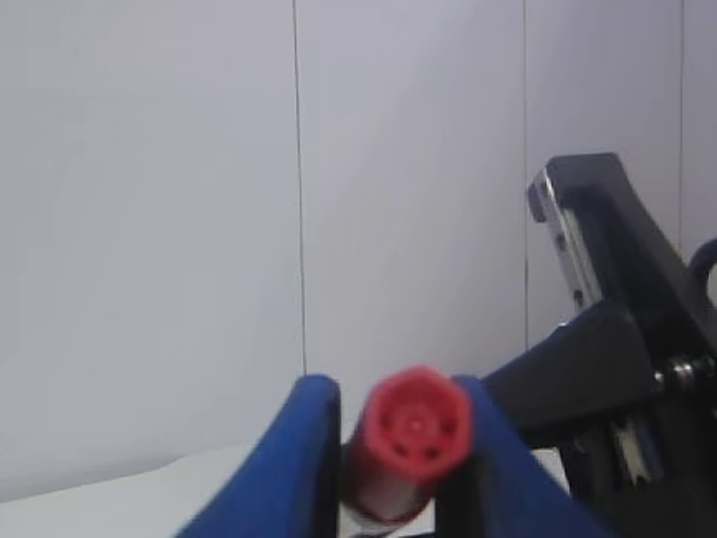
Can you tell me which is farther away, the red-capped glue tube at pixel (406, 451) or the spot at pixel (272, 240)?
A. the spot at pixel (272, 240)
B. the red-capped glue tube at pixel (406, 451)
A.
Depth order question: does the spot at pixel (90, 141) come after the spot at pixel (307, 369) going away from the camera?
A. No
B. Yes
A.
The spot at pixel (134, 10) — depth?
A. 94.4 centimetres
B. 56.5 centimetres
A.
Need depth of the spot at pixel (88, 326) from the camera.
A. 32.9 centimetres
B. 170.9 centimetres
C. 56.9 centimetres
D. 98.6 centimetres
D.
